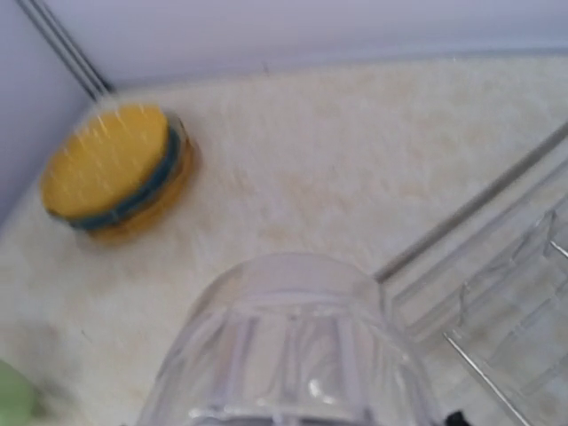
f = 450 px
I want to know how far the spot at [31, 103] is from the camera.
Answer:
30.4 in
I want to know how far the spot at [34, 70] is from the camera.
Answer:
30.3 in
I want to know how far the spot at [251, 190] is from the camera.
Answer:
20.4 in
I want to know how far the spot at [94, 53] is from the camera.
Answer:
32.8 in
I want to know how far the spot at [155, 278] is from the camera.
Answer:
19.3 in
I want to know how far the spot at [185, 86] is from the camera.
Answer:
29.5 in
